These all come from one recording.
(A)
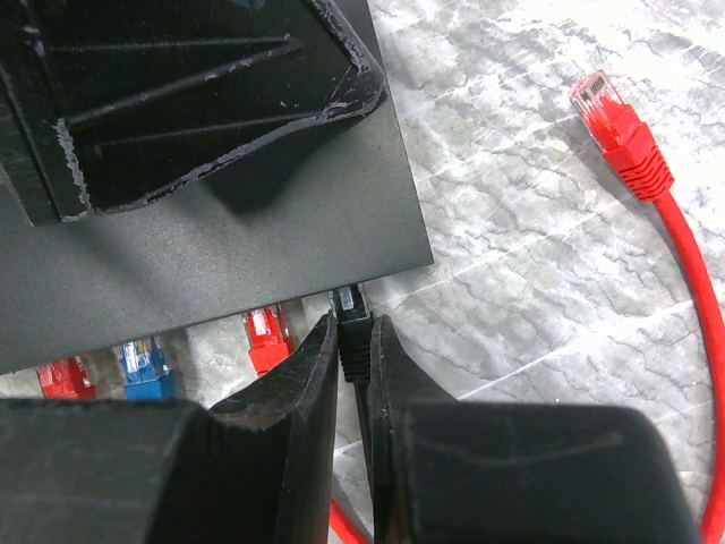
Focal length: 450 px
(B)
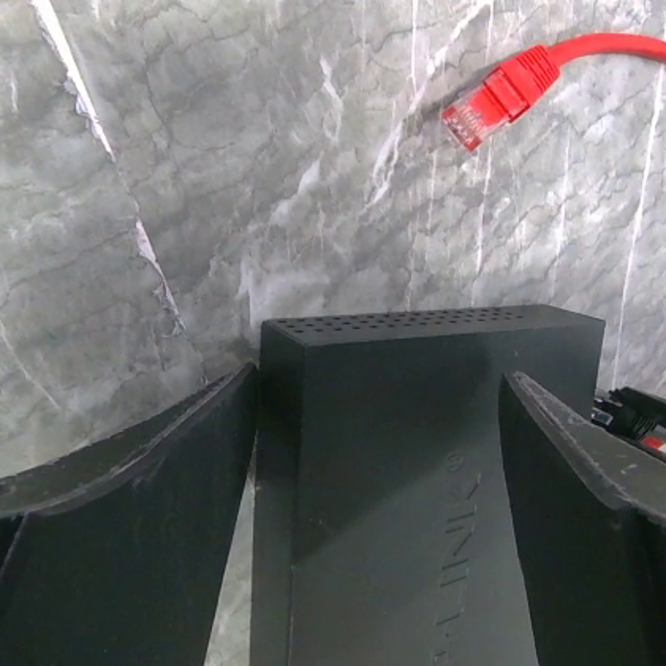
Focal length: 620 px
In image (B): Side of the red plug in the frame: right.
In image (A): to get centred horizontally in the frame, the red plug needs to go left.
